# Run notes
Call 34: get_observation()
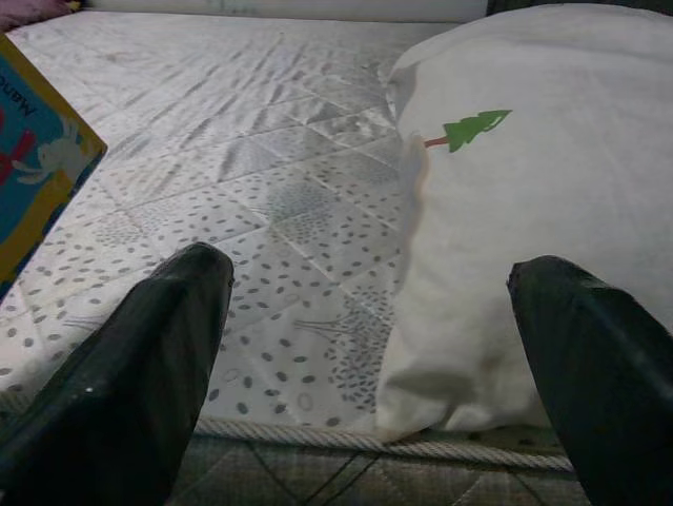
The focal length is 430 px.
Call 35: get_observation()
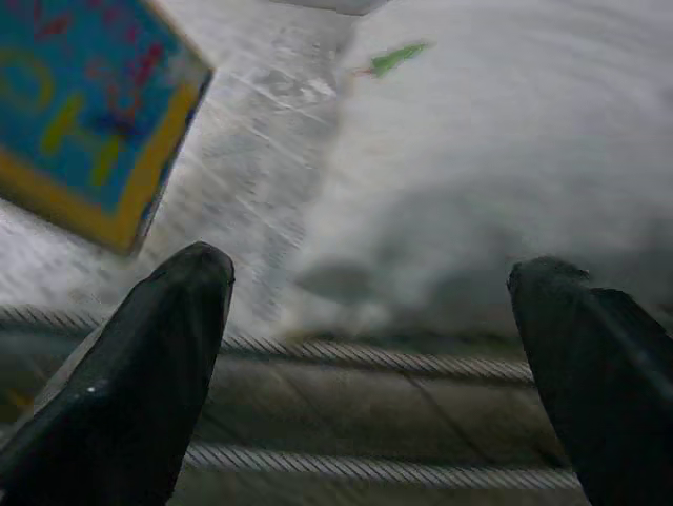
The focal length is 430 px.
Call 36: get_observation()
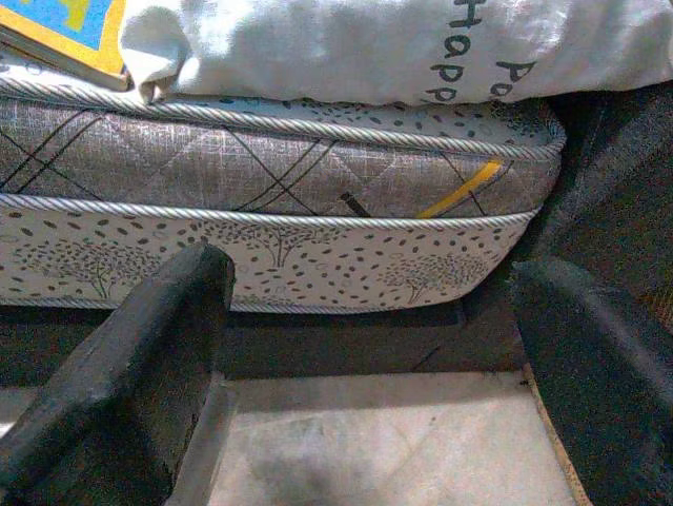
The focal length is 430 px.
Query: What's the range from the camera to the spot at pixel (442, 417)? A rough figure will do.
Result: roughly 64 centimetres
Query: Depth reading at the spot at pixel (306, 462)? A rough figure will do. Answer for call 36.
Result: roughly 56 centimetres
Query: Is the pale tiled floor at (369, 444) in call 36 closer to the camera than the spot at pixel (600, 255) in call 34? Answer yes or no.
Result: no
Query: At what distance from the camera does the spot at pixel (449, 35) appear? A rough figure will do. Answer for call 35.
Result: roughly 27 centimetres
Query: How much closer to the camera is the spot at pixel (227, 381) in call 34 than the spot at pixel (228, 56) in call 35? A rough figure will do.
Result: 45 centimetres
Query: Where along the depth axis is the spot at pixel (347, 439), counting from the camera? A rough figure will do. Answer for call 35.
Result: roughly 23 centimetres
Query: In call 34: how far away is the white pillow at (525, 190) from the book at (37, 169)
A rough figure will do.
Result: roughly 29 centimetres
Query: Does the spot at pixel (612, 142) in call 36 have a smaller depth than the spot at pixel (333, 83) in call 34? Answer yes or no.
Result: yes
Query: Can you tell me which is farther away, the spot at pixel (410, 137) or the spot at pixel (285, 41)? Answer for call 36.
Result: the spot at pixel (410, 137)
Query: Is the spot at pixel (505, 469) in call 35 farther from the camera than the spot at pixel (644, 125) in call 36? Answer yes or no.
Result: no
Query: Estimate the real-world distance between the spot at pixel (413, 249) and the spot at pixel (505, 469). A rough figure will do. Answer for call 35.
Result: roughly 14 centimetres
